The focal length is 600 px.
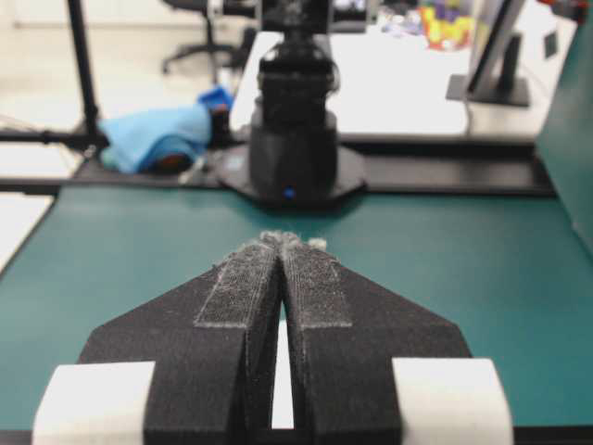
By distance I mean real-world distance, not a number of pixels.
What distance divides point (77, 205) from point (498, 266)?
1.808 feet

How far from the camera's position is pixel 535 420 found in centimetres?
50.1

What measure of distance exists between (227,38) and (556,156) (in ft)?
11.891

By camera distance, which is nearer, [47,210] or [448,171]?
[47,210]

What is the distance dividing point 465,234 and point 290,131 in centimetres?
25.9

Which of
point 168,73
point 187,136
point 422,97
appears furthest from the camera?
point 168,73

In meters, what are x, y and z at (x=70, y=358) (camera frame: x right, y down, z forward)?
(-0.205, 0.117, 0.554)

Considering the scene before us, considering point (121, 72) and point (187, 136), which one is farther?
point (121, 72)

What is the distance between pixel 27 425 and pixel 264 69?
0.449 meters

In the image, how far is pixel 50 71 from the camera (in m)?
3.913

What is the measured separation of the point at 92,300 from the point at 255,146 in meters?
0.287

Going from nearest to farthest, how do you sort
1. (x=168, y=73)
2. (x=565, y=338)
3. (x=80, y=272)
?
(x=565, y=338)
(x=80, y=272)
(x=168, y=73)

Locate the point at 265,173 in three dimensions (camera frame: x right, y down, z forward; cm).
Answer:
(-3.6, -7.5, 78.2)

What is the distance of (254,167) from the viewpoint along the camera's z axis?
796 mm

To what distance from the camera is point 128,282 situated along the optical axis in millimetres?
662

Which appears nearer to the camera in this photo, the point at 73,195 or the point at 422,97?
the point at 73,195

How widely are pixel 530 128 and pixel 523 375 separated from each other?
0.687 m

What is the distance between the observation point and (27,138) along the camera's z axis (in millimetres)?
1043

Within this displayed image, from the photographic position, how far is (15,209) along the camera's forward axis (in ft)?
6.488

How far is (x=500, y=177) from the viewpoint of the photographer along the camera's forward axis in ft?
3.000

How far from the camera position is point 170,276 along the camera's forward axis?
26.56 inches

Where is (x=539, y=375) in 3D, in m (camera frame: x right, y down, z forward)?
(0.225, 0.131, 0.547)

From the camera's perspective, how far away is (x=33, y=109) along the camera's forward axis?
3.246 metres
